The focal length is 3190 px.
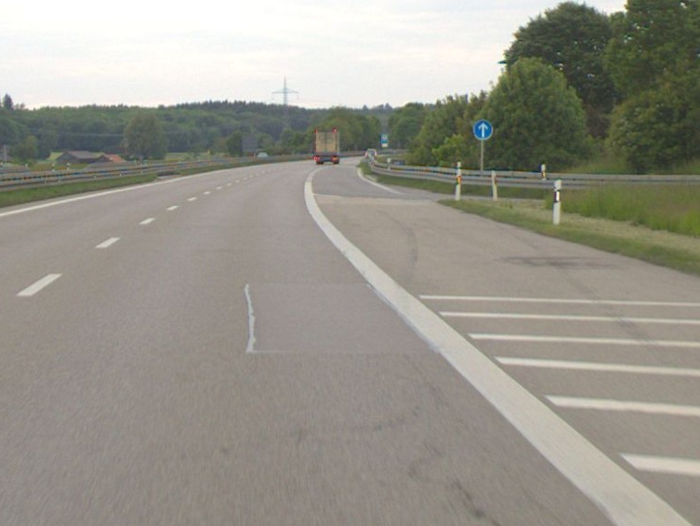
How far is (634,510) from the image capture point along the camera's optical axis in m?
13.5

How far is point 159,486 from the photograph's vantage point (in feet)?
47.1

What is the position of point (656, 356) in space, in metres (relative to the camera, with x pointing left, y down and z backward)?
(-2.26, 0.68, -23.47)

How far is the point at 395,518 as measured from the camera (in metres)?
13.3

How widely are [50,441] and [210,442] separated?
834 millimetres

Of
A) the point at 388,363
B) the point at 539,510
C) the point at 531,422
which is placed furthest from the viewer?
the point at 388,363

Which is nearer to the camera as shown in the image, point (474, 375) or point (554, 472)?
point (554, 472)

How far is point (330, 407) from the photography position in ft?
61.5

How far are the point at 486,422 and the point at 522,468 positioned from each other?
2.63 meters

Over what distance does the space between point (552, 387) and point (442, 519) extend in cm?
682

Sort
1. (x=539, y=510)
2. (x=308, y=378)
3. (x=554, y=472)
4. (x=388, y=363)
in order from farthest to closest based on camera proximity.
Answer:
(x=388, y=363) → (x=308, y=378) → (x=554, y=472) → (x=539, y=510)

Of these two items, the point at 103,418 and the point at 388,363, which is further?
the point at 388,363

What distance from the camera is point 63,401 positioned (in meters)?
18.9

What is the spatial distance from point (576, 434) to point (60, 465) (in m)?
3.18

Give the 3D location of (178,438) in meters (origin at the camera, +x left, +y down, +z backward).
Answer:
(0.90, 0.91, -16.76)

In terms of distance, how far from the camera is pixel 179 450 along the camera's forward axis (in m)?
16.1

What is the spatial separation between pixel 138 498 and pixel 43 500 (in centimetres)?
41

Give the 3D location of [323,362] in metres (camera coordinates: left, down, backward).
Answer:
(0.19, 0.70, -22.62)

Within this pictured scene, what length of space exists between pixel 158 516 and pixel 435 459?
2651mm

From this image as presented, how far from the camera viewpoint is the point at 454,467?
15.4 metres

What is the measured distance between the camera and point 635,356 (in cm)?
2348

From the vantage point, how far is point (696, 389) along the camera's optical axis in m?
20.2
